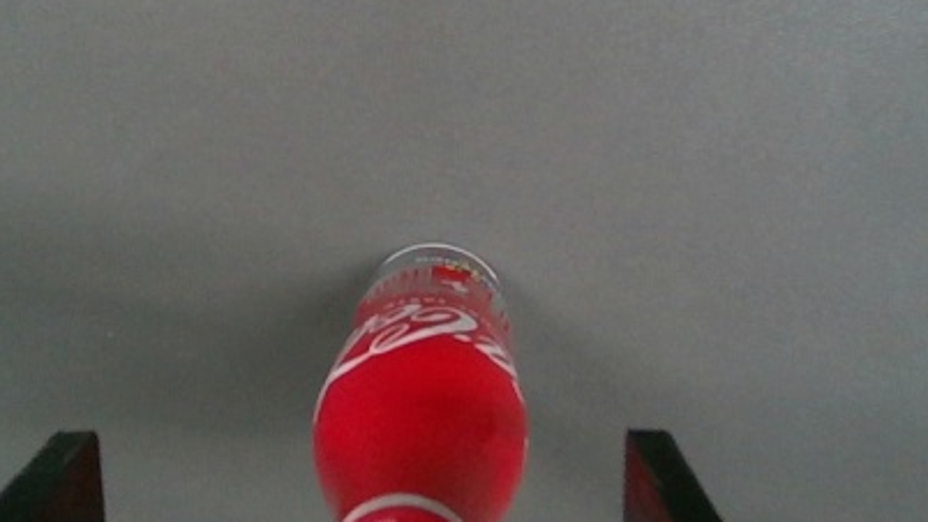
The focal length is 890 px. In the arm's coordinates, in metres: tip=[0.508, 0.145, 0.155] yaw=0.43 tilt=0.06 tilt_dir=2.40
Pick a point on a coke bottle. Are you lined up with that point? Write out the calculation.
Coke bottle: pixel (423, 428)
Spot straight below the gripper: (379, 340)
Error right in the picture ≈ 0.011 m
Error up in the picture ≈ -0.009 m
Picture right, in the arm's axes = (cos(yaw), sin(yaw)) = (cos(0.43), sin(0.43)) = (0.909, 0.417)
Picture up, in the arm's axes = (-sin(yaw), cos(yaw)) = (-0.417, 0.909)
Move = error right · picture right + error up · picture up = 0.011 · (0.909, 0.417) + (-0.009) · (-0.417, 0.909) = (0.014, -0.004) m
New position = tip + move = (0.508, 0.145) + (0.014, -0.004) = (0.522, 0.141) m
Length of the move = √(0.014² + (-0.004)²) = 0.015 m
Lined up (within 0.02 m)? 0.015 < 0.02, so yes
